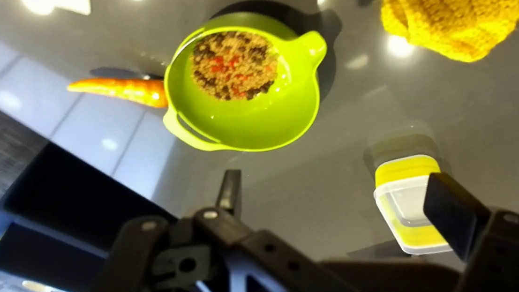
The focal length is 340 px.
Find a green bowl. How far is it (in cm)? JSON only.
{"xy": [258, 124], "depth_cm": 47.4}
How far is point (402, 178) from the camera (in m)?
0.505
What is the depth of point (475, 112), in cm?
49.0
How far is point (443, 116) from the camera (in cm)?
49.9
